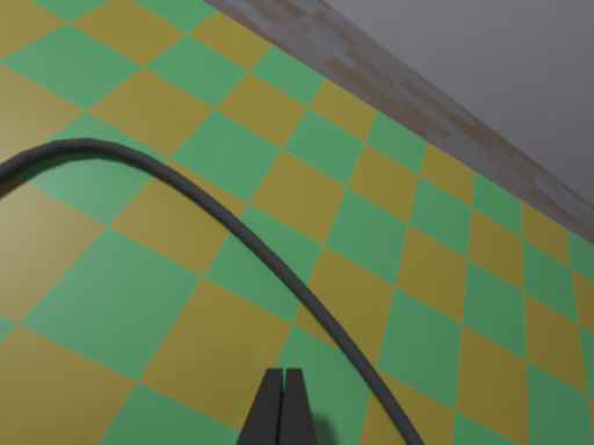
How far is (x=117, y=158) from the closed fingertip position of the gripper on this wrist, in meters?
0.099

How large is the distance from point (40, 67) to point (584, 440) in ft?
0.890

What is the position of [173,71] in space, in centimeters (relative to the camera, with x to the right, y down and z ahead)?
(-5.7, -7.0, 15.1)

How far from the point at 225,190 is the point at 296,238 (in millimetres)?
35

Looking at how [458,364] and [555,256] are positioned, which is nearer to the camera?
[458,364]

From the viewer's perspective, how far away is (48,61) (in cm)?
13.0

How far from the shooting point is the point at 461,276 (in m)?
0.157

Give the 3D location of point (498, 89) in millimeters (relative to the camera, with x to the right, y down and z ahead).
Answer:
(289, -190, 466)

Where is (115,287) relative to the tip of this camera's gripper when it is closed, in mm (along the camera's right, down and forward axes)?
(-54, -23, 13)

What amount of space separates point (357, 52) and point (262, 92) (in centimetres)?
9.1

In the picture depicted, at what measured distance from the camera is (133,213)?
115mm

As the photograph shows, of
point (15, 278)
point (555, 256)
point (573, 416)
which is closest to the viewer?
point (15, 278)

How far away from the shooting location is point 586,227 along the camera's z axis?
22.0cm

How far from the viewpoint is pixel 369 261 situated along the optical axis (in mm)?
141

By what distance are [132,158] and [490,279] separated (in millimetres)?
171

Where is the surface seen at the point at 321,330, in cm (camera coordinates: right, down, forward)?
(0.9, 4.0, 11.9)

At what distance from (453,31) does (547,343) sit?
1.450 feet

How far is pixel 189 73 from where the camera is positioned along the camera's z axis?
0.154 m

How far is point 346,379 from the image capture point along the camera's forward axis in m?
0.115

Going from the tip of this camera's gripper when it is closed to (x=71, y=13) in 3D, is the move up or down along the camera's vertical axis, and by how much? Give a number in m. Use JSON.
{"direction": "up", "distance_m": 0.137}

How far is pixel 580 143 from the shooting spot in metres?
0.461

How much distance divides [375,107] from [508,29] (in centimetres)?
36.0

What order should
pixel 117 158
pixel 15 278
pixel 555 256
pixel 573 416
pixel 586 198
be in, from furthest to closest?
pixel 586 198
pixel 555 256
pixel 573 416
pixel 117 158
pixel 15 278

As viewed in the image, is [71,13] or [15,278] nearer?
[15,278]

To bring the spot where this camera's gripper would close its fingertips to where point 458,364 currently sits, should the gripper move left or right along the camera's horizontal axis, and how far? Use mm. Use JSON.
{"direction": "right", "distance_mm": 70}

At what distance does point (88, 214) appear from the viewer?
109mm
